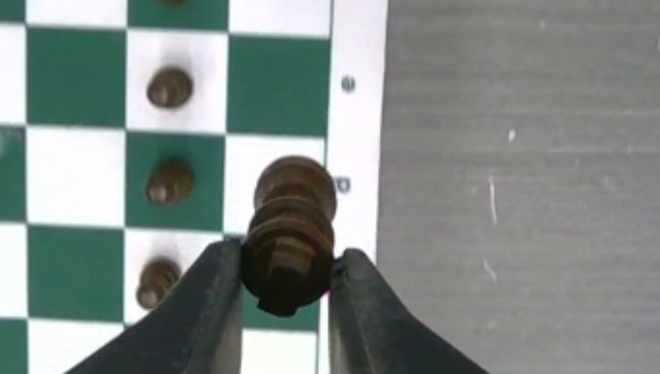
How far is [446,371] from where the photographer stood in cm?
8.8

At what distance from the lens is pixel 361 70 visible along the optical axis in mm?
304

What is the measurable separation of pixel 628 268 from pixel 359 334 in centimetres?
24.7

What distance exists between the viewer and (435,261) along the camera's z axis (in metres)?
0.317

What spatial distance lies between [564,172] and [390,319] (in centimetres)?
22.5

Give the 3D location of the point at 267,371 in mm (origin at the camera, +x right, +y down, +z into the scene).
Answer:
(-24, 70, 321)

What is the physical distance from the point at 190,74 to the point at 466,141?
104 millimetres

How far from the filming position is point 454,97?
0.307m

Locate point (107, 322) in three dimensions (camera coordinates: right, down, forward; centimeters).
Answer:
(-8.5, 5.2, 31.6)

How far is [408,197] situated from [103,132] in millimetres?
115

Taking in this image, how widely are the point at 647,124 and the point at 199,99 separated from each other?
16.5 centimetres

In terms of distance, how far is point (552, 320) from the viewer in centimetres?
32.2

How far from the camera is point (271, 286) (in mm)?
143

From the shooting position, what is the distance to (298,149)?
30.8 centimetres

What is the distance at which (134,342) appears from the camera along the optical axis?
0.095m

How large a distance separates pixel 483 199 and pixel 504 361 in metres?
0.064

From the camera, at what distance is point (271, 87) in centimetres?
30.4

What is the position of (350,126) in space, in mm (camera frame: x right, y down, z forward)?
(7, -22, 307)
